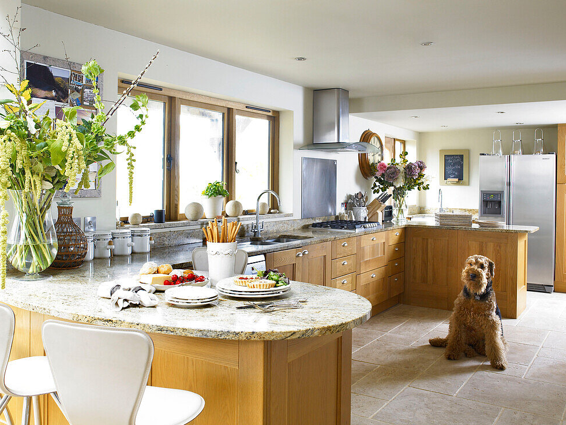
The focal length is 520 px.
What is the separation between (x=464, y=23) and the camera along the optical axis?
311cm

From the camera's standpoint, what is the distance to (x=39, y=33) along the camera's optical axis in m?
2.87

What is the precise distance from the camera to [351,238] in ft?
15.5

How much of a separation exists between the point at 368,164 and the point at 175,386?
4.98m

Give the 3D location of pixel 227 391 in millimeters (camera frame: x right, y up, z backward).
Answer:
(-174, -563, -1620)

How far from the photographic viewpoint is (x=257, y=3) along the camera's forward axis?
279 centimetres

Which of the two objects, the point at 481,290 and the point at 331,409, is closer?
the point at 331,409

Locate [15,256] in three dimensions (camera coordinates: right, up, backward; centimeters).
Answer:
(-117, -19, -224)

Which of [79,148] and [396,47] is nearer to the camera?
[79,148]

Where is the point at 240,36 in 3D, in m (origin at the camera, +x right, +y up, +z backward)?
(-0.28, 1.16, -3.40)

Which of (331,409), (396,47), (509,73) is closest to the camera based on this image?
(331,409)

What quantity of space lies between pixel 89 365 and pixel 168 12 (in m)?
2.21

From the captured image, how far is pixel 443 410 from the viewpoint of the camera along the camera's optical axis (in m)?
2.96

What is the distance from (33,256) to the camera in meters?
2.25

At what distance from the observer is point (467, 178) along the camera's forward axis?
7744 millimetres

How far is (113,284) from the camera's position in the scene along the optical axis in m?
1.96

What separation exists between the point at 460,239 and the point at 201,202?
8.89 ft

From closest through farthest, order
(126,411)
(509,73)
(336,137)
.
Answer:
(126,411)
(509,73)
(336,137)

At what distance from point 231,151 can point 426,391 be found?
8.36ft

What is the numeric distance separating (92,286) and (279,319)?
943mm

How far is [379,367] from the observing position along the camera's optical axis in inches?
143

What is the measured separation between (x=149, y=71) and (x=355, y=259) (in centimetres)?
246

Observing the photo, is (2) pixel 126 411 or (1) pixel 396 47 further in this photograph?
(1) pixel 396 47
